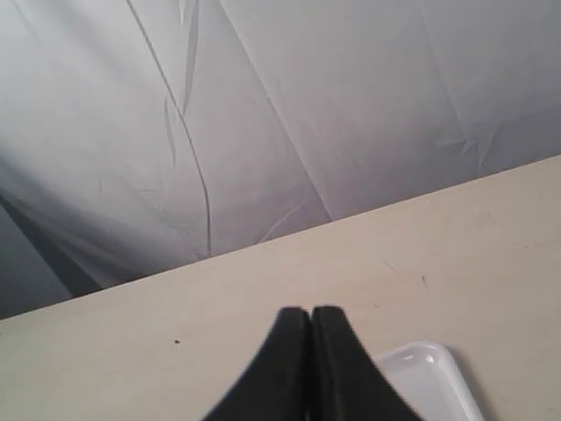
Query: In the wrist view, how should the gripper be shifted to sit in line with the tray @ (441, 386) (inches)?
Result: 4.3 to the right; 9.4 down
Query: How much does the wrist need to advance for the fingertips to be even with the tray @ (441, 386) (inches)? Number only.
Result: 11.1
